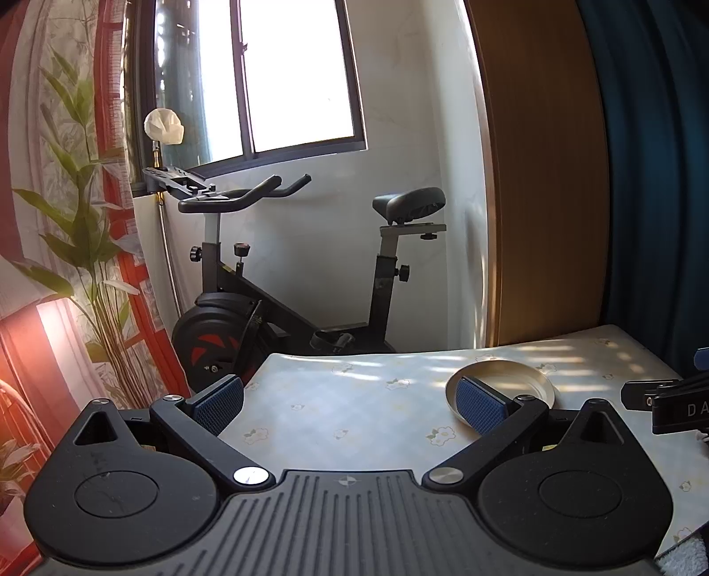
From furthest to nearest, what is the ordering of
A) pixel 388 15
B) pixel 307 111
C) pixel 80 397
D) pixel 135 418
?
pixel 307 111
pixel 388 15
pixel 80 397
pixel 135 418

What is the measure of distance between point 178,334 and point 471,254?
1.059 m

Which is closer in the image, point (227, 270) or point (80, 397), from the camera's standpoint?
point (80, 397)

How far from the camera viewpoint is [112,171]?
62.8 centimetres

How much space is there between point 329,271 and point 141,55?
4.905 ft

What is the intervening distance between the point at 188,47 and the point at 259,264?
1174mm

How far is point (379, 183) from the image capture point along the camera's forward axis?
3.911 feet

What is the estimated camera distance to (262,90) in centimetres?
120.1

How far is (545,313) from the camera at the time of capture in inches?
27.22

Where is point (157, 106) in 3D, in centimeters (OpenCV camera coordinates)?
(-92.1, -92.9, 119.8)

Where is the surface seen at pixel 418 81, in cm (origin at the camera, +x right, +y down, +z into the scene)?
(26.5, -81.8, 102.7)

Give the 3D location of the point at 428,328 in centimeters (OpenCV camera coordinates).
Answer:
(34.2, 12.4, 138.1)

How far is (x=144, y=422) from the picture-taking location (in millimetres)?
82

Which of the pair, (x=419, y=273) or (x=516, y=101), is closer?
(x=516, y=101)

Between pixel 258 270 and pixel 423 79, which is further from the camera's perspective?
pixel 258 270

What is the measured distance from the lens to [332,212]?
4.099 ft

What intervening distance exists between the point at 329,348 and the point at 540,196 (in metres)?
0.651

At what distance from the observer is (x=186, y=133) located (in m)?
1.286

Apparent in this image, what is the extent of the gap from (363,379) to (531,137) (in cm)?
61.7

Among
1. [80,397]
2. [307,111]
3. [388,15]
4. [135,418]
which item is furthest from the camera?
[307,111]

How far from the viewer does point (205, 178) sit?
1.237 metres

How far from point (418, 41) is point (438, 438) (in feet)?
4.292

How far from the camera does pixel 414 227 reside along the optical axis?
0.956 metres
